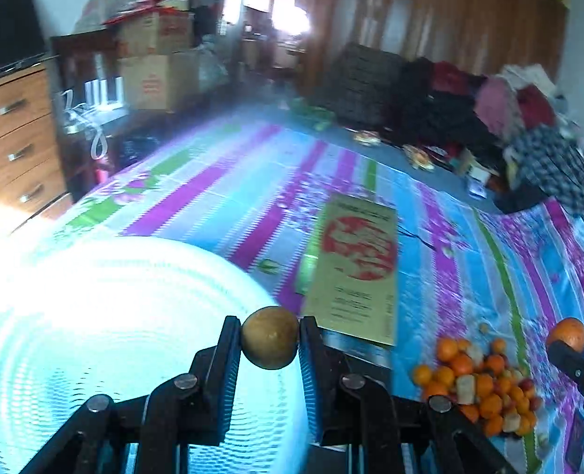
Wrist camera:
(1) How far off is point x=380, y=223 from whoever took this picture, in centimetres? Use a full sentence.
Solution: The range from the camera to point x=380, y=223 is 43.6 centimetres.
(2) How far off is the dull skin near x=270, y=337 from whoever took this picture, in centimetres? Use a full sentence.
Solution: The range from the camera to the dull skin near x=270, y=337 is 10.7 centimetres.
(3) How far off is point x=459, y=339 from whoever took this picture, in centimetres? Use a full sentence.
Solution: The range from the camera to point x=459, y=339 is 44.8 centimetres.
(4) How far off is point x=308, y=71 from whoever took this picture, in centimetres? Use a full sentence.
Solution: The range from the camera to point x=308, y=71 is 186.9 centimetres.
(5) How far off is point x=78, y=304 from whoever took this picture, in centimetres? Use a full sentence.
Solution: The range from the camera to point x=78, y=304 is 28.0 centimetres.
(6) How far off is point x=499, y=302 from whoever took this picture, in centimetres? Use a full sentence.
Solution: The range from the camera to point x=499, y=302 is 56.7 centimetres.
